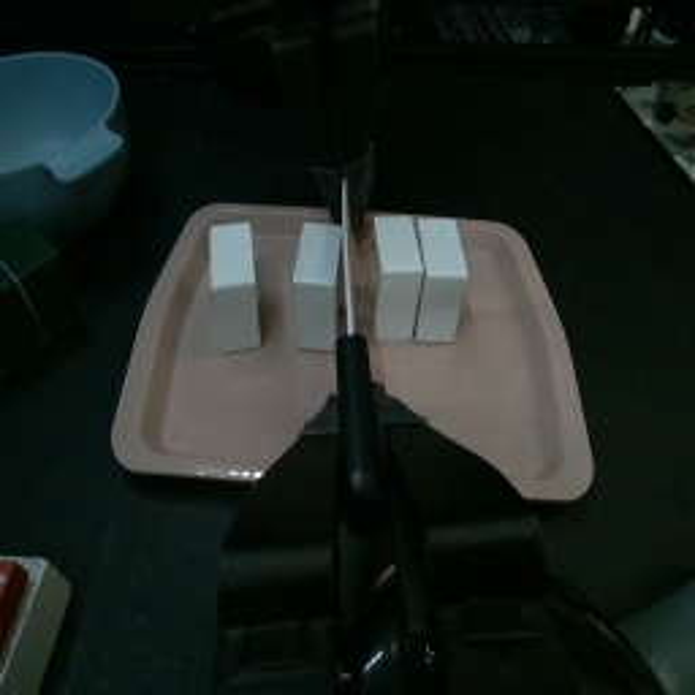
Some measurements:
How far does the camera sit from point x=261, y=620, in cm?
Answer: About 7.1 centimeters
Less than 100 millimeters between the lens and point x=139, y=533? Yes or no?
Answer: No
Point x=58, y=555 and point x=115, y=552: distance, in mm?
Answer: About 20 millimeters
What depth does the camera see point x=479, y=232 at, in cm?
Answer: About 25.9 centimeters
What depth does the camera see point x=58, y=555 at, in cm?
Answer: About 15.4 centimeters
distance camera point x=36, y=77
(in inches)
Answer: About 11.0 inches
